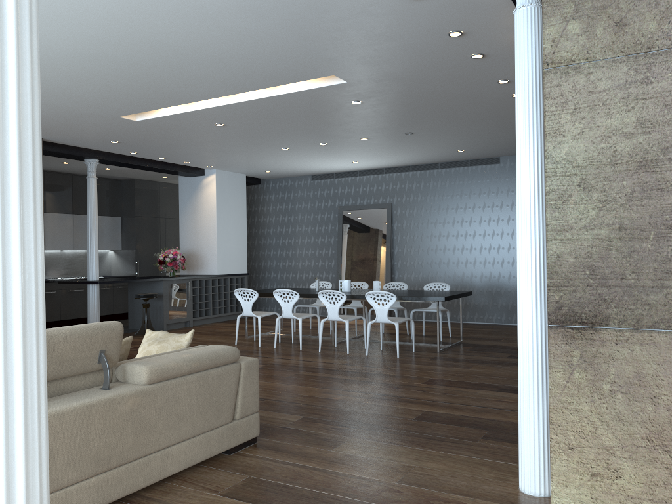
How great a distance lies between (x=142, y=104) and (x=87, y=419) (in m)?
4.49

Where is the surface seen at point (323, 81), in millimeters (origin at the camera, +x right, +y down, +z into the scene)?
(-123, -1732, 5895)

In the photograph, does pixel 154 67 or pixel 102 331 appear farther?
pixel 154 67

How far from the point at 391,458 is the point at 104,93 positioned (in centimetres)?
466

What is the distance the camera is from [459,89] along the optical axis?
6.08m

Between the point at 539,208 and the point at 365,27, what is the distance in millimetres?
2124

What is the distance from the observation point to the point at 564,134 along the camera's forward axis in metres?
2.25

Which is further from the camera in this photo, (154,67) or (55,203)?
(55,203)

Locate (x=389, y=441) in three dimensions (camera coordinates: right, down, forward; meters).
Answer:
(0.37, 1.30, 4.01)

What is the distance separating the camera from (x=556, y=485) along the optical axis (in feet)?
7.44

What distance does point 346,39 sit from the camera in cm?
462

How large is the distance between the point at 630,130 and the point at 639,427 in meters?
1.08

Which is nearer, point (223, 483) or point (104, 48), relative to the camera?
point (223, 483)

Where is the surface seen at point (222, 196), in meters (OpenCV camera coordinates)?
(-2.25, -1.09, 11.48)

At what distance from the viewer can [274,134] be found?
820 cm

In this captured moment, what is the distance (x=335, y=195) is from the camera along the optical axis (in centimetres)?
1209

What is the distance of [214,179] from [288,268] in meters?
2.59

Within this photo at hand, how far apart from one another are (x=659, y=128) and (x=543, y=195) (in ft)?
3.34

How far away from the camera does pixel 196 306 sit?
1096 cm

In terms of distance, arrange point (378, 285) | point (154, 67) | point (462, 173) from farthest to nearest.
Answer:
point (462, 173) → point (378, 285) → point (154, 67)

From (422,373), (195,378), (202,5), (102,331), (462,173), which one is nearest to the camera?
(102,331)

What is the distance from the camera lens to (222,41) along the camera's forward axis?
4603 millimetres

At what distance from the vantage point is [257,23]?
4.28m
